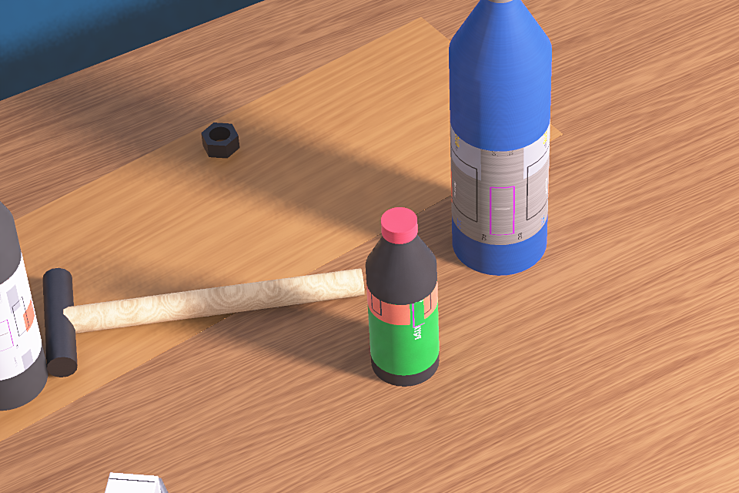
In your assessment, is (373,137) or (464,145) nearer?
(464,145)

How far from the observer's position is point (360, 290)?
1919 millimetres

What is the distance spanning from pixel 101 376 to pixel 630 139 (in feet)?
1.867

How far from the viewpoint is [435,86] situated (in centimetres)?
213.2

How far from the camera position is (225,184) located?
2.045 meters

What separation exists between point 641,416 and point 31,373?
528 millimetres

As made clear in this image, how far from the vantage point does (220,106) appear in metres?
2.125

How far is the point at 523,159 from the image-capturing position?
184.7cm

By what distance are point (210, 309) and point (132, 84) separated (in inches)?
13.57

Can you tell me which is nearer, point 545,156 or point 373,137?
point 545,156

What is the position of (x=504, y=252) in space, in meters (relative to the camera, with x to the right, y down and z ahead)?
(0.122, 0.005, 1.924)

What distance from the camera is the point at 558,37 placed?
7.148ft

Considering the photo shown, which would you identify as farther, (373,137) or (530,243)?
(373,137)

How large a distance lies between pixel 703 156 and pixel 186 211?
49.8 cm

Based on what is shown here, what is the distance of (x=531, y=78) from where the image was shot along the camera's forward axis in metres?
1.786

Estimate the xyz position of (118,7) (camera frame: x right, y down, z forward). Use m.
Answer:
(-0.297, -0.283, 2.514)

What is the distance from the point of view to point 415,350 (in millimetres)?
1825
